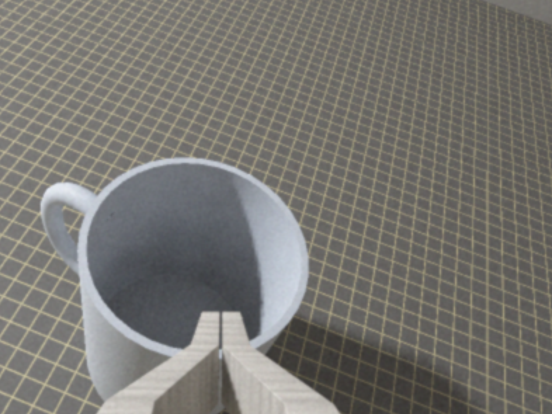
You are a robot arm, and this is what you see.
**Question:** How far are the fingers' ends from the mug?
[A] 154 mm
[B] 103 mm
**Answer:** [A]

**Question:** How far do the fingertips need to slide left or right to match up with the surface at [386, 374]?
[A] 95 mm left
[B] 95 mm right
**Answer:** [B]

**Question:** What's the vertical misalignment between the gripper heading and the surface at [386, 374], seen in the wrist cam?
[A] 106 mm down
[B] 106 mm up
**Answer:** [A]

**Question:** Tell me the along-axis distance from the gripper's tips to the surface at [270, 178].
[A] 233 mm
[B] 113 mm
[C] 54 mm
**Answer:** [A]

**Question:** If the end effector travels 300 mm straight along where it's pointed, does it stop short of the surface at [386, 374]?
[A] Yes
[B] No
**Answer:** [B]

**Question:** Tell me the sideways offset of the surface at [270, 178] relative to the end effector.
[A] 34 mm left
[B] 34 mm right
**Answer:** [B]

